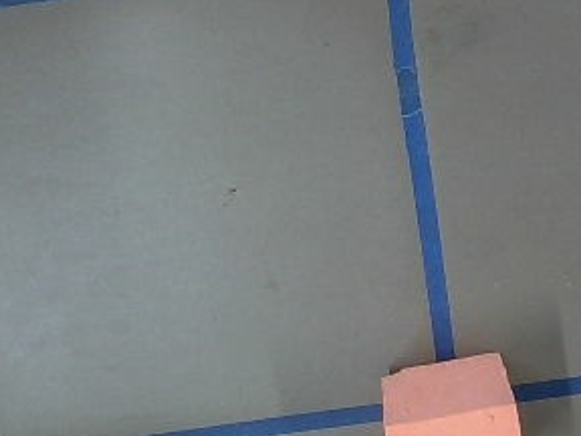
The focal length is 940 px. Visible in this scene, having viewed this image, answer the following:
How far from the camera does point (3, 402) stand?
509mm

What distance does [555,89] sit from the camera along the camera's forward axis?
0.435m

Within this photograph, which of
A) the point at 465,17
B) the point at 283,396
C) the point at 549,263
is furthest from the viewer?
the point at 283,396

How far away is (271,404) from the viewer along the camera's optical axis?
0.496m

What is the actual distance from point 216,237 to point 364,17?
13.1 cm

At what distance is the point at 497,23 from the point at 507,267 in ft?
0.399

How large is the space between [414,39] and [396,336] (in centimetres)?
15.0

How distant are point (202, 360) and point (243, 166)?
10.4cm

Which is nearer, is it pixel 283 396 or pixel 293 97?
pixel 293 97

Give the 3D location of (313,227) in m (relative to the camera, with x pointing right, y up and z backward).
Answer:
(0.012, -0.004, -0.466)

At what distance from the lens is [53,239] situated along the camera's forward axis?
48.0 cm

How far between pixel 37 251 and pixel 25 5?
121 millimetres

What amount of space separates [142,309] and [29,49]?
0.139 meters

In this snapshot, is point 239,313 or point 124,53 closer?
point 124,53

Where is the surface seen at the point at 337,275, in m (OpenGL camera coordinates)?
(0.024, -0.029, -0.472)

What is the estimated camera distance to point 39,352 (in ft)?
1.635

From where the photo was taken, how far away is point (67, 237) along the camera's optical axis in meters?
0.479

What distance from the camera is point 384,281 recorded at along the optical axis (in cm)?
47.1

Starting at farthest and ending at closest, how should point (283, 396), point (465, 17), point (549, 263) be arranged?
point (283, 396) → point (549, 263) → point (465, 17)

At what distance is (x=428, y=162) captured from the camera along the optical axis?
0.452m

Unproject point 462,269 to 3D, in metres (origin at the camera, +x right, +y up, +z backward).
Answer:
(0.086, -0.026, -0.466)

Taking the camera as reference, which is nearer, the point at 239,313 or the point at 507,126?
the point at 507,126

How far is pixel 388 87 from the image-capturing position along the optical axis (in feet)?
1.453
